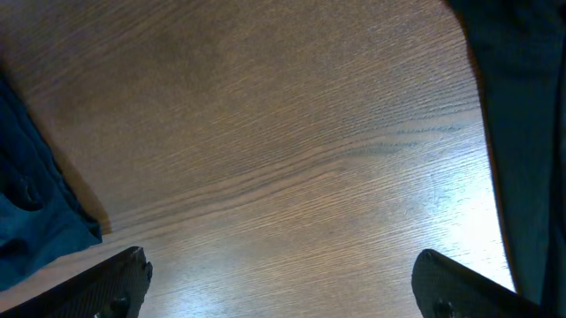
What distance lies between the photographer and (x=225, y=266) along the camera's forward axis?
11.71 inches

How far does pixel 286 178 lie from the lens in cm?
26.1

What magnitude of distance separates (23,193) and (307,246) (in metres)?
0.300

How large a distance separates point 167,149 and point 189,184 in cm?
3.9

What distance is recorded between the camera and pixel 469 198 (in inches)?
9.34

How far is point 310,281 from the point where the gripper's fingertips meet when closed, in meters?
0.211

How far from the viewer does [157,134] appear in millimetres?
272

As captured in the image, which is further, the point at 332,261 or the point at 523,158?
the point at 332,261

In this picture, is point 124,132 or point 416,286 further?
point 124,132

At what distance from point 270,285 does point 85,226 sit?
209mm

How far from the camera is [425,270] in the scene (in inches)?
3.47

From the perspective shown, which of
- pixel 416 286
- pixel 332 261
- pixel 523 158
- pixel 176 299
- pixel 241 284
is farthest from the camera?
pixel 176 299

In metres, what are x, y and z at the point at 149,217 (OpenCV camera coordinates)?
(-0.136, 0.062, 0.298)

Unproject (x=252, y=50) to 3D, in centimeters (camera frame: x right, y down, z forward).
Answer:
(-2.3, -8.9, 23.7)

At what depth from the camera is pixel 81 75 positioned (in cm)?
27.0

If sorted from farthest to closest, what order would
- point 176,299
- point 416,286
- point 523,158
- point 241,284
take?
point 176,299
point 241,284
point 523,158
point 416,286

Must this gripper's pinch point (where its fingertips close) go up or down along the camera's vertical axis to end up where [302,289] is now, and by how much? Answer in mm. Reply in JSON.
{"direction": "down", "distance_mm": 98}

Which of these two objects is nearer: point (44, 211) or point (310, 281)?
point (310, 281)

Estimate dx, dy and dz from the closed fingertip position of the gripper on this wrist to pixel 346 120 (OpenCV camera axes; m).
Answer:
(0.055, -0.066, 0.144)

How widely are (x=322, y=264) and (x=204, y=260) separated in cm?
12.2

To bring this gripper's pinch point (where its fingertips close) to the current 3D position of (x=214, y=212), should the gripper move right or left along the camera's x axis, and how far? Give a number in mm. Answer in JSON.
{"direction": "left", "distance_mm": 65}

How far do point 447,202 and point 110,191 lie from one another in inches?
12.80

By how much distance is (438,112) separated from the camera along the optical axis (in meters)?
0.225

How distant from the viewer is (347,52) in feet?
0.738

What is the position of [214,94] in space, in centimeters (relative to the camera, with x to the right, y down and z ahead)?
(-5.8, -5.5, 25.2)

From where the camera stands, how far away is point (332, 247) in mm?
271

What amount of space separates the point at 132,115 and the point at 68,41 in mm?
88
